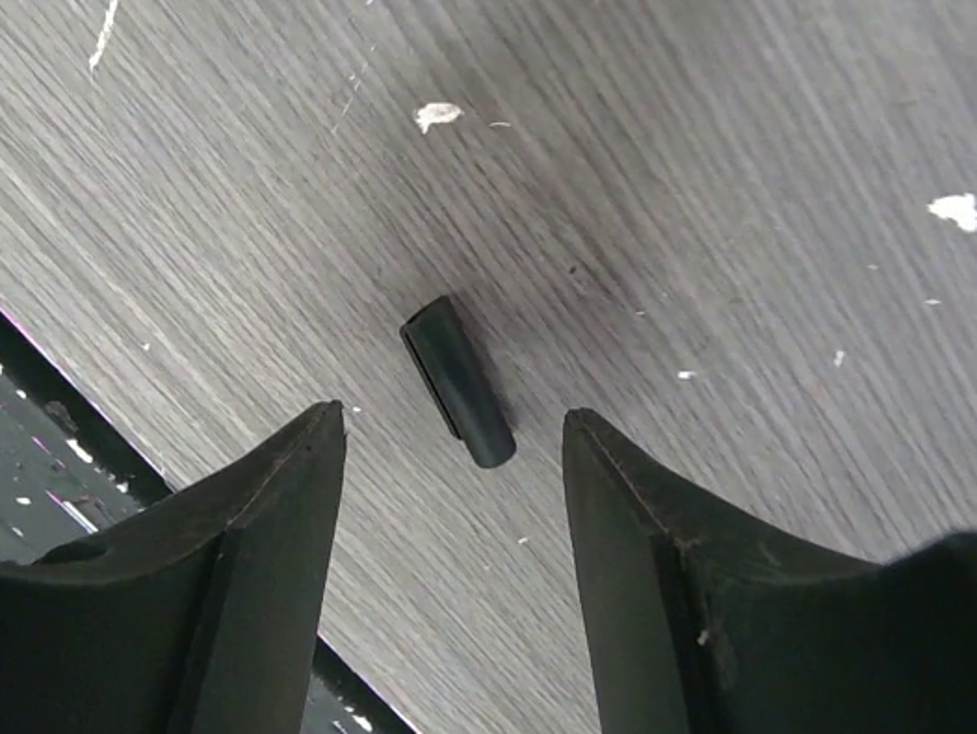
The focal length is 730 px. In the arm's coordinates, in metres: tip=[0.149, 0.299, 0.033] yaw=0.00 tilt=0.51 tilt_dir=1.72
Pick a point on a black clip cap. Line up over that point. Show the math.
Black clip cap: at (437, 340)
Where the gripper would land: (458, 385)
Offset right in the image ≈ -0.004 m
Offset up in the image ≈ 0.011 m
Image right, in the arm's axes = (cos(yaw), sin(yaw)) = (cos(0.00), sin(0.00)) = (1.000, 0.000)
Image up, in the arm's axes = (-sin(yaw), cos(yaw)) = (0.000, 1.000)
Move = offset right * image right + offset up * image up = -0.004 * (1.000, 0.000) + 0.011 * (0.000, 1.000) = (-0.004, 0.011) m
Target = tip + move = (0.149, 0.299) + (-0.004, 0.011) = (0.145, 0.310) m
Length of the move = sqrt((-0.004)^2 + 0.011^2) = 0.012 m
Lined up before moving (within 0.02 m)? 0.012 < 0.02, so yes
